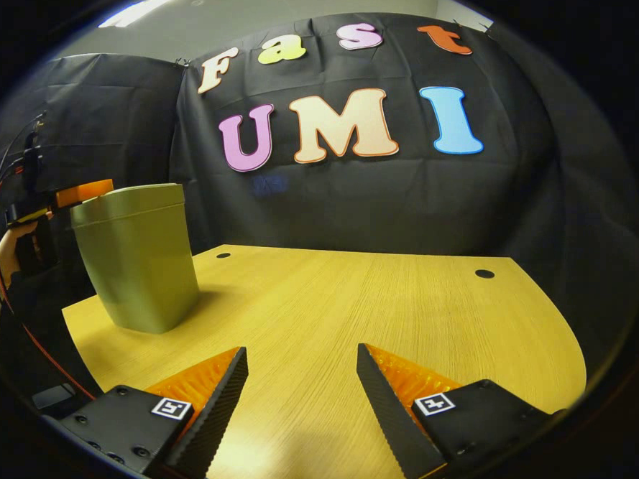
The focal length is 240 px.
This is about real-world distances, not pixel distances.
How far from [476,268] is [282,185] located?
0.703m

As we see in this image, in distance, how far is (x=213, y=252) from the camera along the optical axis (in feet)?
2.933

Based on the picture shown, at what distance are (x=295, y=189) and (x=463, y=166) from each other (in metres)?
0.568

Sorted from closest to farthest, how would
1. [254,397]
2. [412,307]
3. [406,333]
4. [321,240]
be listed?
[254,397], [406,333], [412,307], [321,240]

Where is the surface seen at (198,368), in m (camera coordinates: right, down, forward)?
(-0.064, 0.077, 0.096)

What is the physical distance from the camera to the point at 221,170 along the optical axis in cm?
94.4

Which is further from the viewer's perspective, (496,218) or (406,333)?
(496,218)

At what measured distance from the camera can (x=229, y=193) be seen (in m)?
0.950

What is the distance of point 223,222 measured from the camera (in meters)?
1.005

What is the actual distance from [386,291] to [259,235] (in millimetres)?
630

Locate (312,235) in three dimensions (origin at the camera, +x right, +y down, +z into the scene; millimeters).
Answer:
(-24, -19, 847)

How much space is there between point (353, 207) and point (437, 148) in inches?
13.94

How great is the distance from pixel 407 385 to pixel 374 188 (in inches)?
27.35

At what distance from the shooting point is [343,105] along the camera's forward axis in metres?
0.680

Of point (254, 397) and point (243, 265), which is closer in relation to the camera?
point (254, 397)

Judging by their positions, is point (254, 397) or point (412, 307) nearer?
point (254, 397)

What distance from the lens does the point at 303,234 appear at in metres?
0.859

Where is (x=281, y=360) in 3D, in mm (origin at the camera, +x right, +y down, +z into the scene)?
(-47, 178, 268)

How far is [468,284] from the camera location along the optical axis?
45.0 cm

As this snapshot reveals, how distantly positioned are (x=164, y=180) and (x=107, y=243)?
0.963m

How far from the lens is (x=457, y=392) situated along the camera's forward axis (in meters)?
0.064

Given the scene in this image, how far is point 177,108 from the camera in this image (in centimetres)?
99.2

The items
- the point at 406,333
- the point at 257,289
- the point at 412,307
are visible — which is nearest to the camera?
the point at 406,333
